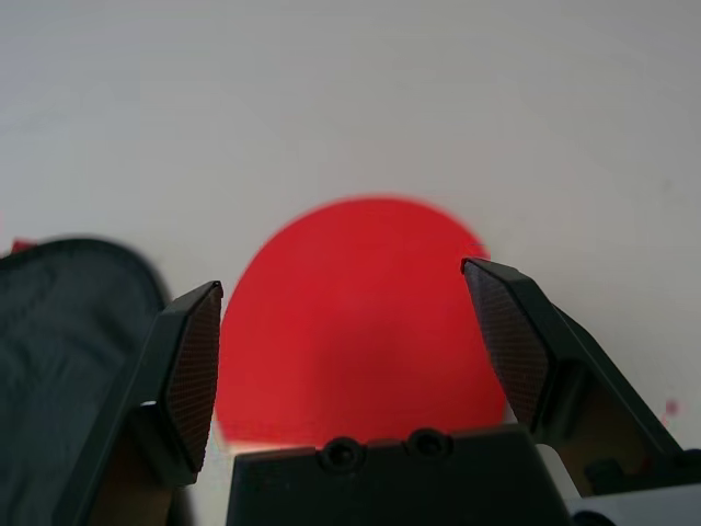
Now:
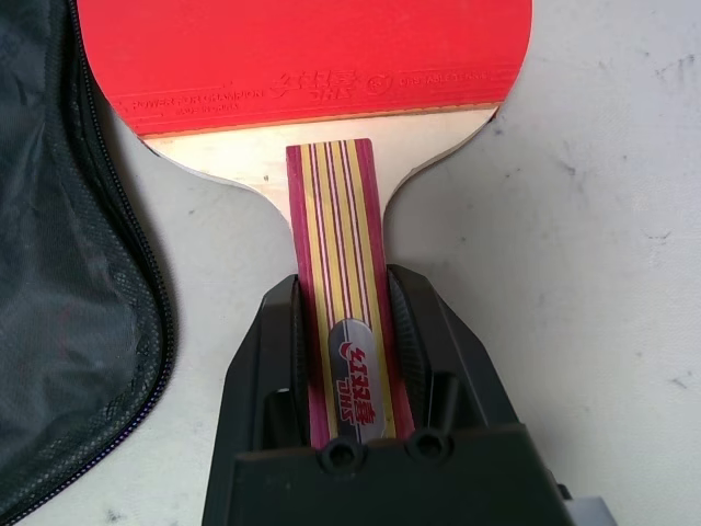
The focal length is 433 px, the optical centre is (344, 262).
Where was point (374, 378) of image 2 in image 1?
out of view
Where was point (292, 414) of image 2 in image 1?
on the gripper
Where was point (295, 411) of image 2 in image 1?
on the gripper
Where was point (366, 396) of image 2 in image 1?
out of view
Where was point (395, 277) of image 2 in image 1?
on the gripper
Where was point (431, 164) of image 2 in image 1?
hidden
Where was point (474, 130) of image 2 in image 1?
hidden
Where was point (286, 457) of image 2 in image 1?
on the gripper
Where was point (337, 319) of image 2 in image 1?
out of view
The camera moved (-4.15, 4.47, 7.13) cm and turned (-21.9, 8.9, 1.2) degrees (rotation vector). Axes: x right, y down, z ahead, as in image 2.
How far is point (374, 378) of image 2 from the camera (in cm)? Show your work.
Same point in image 1: out of view, so can't triangulate
Estimated depth ≈ 11.8 cm
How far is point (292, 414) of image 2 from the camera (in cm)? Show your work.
Same point in image 1: it moves with the camera, so can't triangulate
Estimated depth ≈ 8.2 cm
